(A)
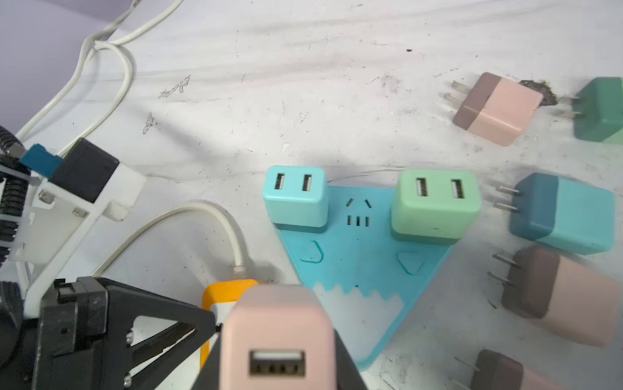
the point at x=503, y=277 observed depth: 0.223 m
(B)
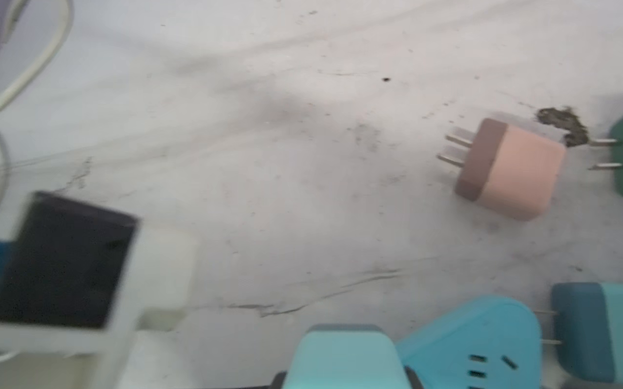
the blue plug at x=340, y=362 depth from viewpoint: 0.068 m
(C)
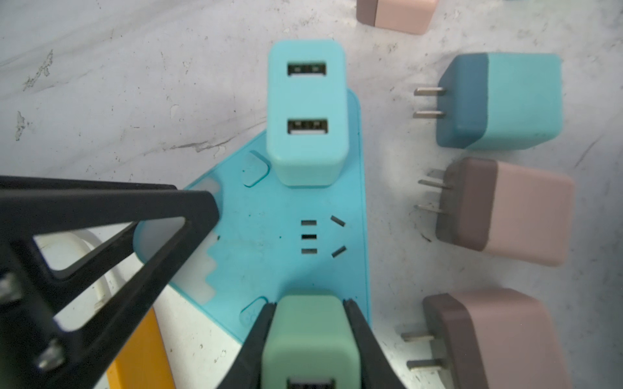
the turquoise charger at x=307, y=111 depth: 0.068 m
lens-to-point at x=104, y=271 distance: 0.113 m
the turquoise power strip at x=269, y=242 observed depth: 0.105 m
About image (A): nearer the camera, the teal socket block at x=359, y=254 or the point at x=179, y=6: the teal socket block at x=359, y=254
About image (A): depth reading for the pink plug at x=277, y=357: 0.060 m
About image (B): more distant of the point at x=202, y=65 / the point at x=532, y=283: the point at x=202, y=65
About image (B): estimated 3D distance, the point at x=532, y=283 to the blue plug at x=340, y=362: 0.159 m
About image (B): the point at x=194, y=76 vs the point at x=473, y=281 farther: the point at x=194, y=76
